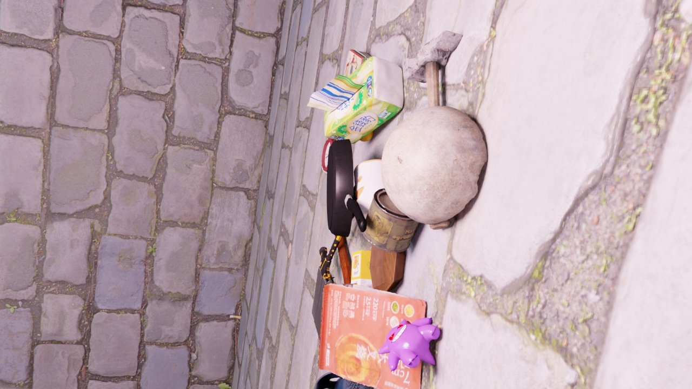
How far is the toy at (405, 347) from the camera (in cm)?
76.3
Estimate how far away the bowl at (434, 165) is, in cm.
72.7
